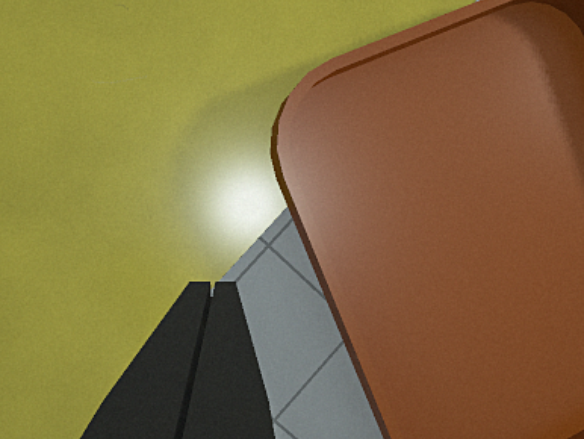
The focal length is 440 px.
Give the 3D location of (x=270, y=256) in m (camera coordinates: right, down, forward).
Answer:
(-0.008, 0.014, 0.168)

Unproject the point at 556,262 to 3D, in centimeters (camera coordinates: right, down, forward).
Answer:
(10.9, 1.8, 19.0)

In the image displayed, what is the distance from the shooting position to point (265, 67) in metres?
0.165

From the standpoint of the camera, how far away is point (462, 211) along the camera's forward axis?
7.11 inches

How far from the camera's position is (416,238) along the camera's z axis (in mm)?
177

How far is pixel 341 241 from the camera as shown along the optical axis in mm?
171

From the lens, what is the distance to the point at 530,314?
0.189 metres

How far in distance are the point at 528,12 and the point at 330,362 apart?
16.0 cm

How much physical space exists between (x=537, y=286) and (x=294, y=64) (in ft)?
0.440

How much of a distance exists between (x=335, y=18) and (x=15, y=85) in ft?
0.385

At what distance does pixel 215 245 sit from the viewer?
6.48 inches

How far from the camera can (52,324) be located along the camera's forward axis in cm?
15.4

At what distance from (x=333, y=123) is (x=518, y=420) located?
144 mm

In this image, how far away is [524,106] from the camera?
18.4 centimetres
